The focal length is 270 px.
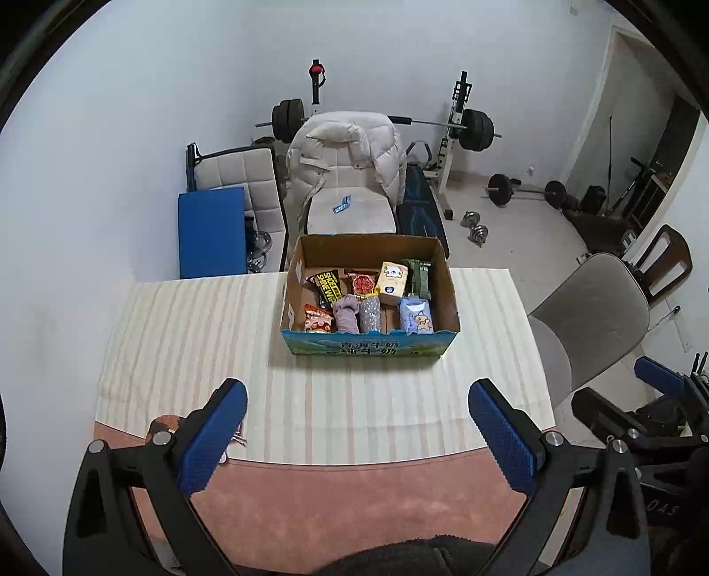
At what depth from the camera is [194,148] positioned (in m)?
0.859

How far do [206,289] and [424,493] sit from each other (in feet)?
2.114

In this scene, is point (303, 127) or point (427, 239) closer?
point (427, 239)

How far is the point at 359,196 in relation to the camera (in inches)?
51.64

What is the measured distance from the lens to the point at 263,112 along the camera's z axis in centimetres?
153.7

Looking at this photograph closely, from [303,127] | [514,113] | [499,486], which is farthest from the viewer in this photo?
[514,113]

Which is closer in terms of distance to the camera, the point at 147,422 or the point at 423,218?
the point at 147,422

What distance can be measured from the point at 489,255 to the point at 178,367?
1.744 metres

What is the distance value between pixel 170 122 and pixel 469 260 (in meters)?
1.719

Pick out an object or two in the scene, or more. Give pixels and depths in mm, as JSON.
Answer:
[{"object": "cream striped tablecloth", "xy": [186, 355], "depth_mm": 497}, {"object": "calico cat soft toy", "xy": [165, 425], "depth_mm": 386}, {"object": "rolled lilac sock", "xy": [347, 315], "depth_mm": 538}, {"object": "grey patterned roll", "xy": [369, 314], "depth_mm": 542}]

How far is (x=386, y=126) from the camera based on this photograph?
43.84 inches

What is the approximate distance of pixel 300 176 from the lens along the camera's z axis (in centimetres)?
128.1

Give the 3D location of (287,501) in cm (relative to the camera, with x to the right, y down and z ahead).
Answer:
(-11.2, 35.2, 34.0)

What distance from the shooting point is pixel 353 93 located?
1.468 m

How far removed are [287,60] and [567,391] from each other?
7.377ft

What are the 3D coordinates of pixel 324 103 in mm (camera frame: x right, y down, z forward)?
(-207, -1242, 1507)

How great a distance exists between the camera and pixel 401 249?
0.634 meters

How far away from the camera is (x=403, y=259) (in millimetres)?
642
